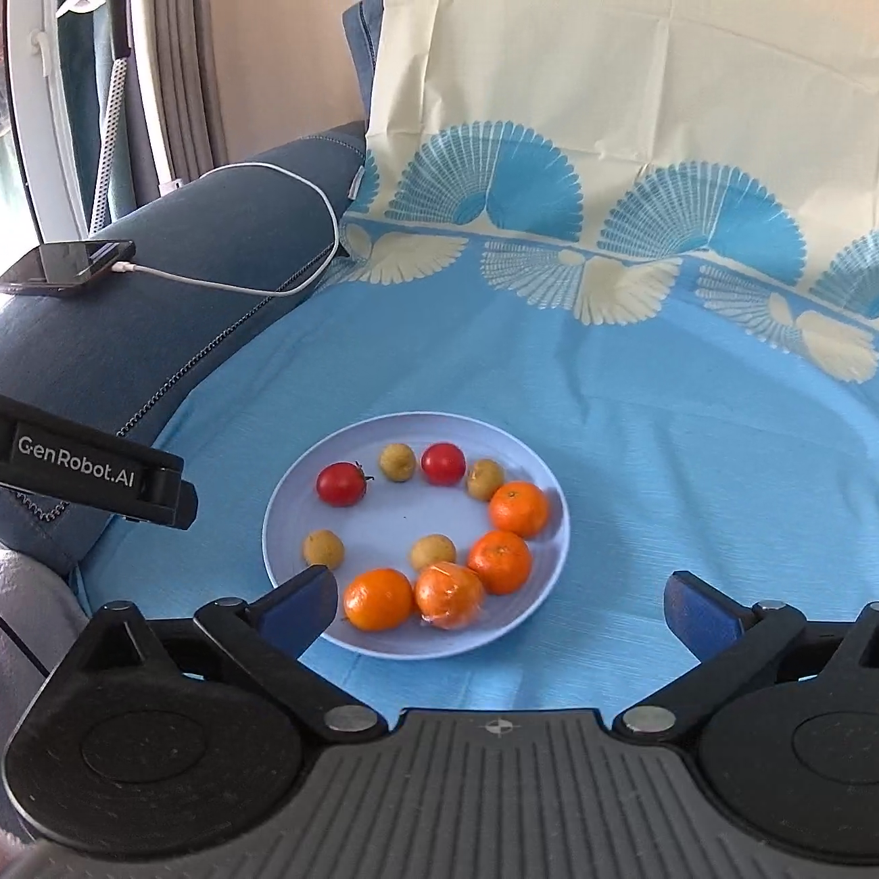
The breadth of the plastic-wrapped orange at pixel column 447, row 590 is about 0.04m.
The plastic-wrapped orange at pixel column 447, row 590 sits 0.26m from the camera.
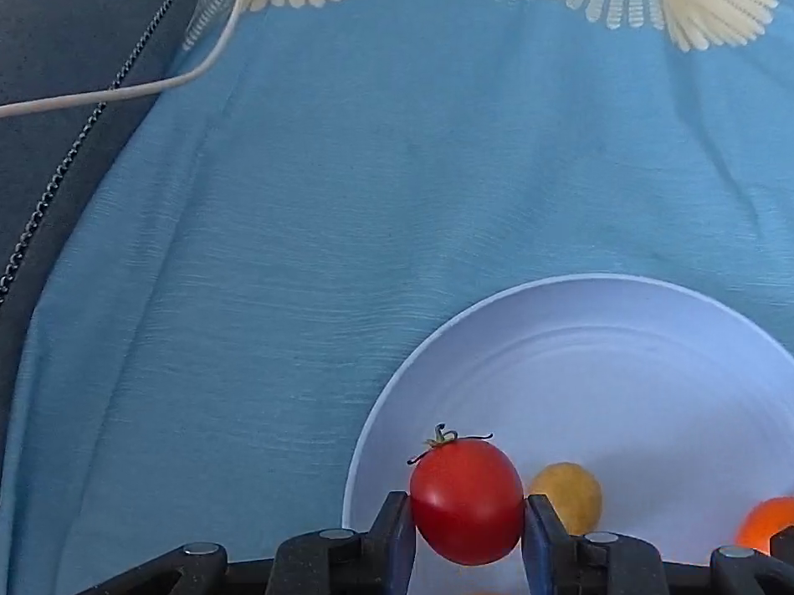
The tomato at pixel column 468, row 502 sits 0.13m from the camera.
